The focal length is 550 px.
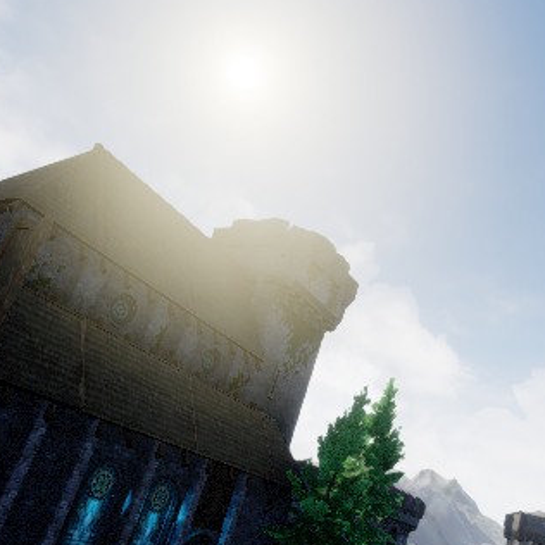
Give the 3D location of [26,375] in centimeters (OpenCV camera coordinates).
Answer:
(-741, 320, 1709)

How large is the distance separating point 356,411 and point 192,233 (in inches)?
508

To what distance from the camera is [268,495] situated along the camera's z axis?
27.0m

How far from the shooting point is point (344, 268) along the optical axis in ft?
118

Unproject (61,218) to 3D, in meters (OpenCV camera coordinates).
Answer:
(-7.73, -1.89, 21.24)

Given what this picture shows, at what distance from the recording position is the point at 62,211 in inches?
850

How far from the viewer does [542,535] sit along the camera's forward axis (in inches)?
1395

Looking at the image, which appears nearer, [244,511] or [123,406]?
[123,406]

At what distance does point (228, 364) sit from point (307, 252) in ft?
27.4

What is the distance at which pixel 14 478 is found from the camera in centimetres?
1658

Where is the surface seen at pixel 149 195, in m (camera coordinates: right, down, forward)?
(-6.04, -3.67, 28.40)

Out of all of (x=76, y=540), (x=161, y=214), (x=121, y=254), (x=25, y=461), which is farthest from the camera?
(x=161, y=214)

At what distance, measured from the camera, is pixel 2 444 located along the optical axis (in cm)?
1665

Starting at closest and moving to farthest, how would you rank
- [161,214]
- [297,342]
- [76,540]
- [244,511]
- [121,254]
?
[76,540] < [121,254] < [244,511] < [161,214] < [297,342]

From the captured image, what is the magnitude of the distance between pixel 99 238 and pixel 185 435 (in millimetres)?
8606

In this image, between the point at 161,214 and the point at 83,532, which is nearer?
the point at 83,532

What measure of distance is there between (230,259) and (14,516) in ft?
62.6

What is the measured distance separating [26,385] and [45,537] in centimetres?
500

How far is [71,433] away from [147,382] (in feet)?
13.1

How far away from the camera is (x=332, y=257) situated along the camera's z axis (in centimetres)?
3485

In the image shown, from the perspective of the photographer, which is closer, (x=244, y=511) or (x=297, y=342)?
(x=244, y=511)

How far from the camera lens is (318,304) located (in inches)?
1367

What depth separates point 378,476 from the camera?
30124 mm
